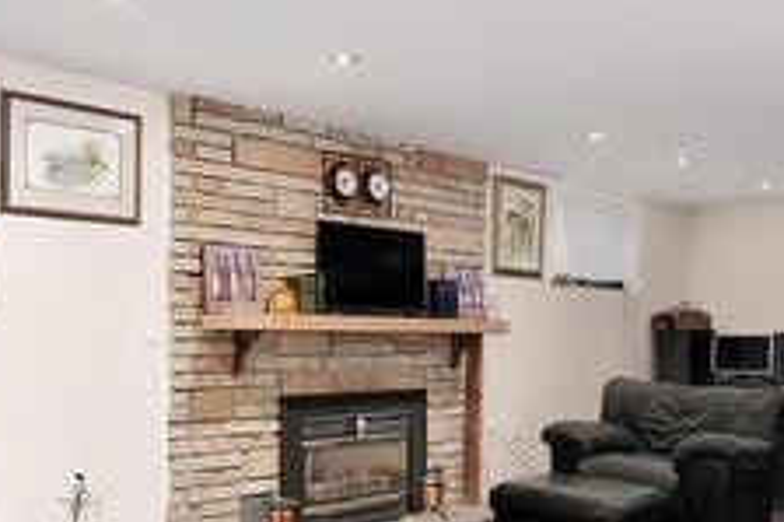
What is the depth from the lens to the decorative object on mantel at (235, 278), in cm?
403.9
